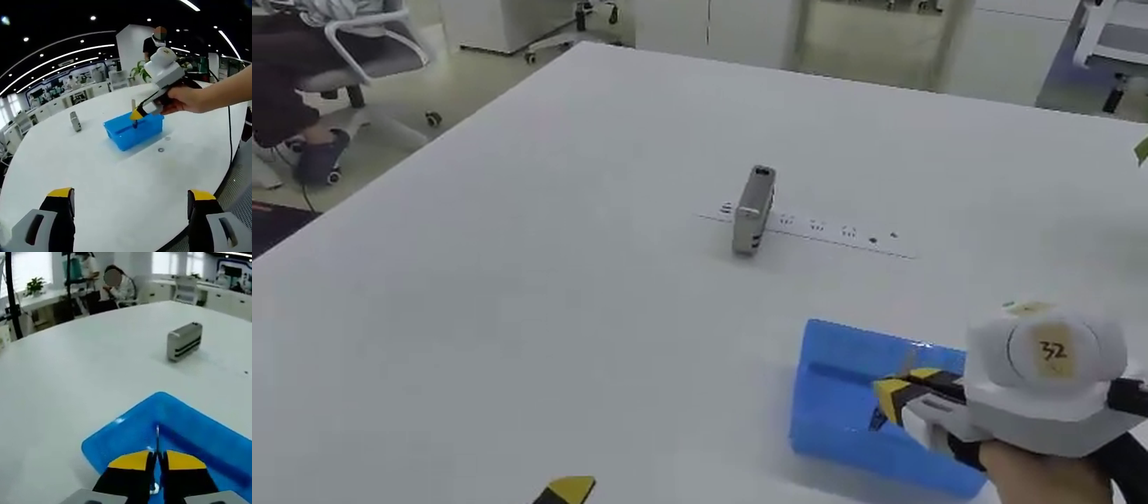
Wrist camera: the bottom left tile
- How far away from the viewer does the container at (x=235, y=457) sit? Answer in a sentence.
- The container at (x=235, y=457) has a depth from the camera of 14.6cm.
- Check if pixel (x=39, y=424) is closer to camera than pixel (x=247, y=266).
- yes
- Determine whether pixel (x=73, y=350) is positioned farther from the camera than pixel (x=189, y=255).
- no
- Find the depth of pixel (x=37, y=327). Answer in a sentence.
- The camera depth at pixel (x=37, y=327) is 301.5cm.
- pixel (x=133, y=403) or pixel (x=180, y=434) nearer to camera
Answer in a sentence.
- For pixel (x=133, y=403) versus pixel (x=180, y=434), closer to the camera is pixel (x=180, y=434).
